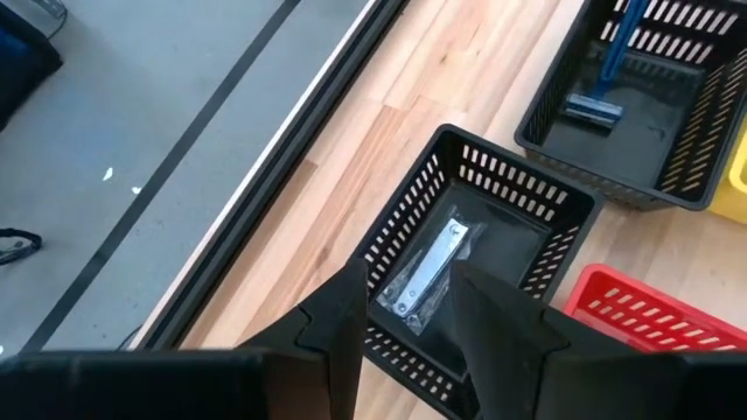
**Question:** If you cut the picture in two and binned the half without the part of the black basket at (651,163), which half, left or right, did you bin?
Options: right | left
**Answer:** left

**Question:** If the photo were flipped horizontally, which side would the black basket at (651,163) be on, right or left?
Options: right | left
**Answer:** left

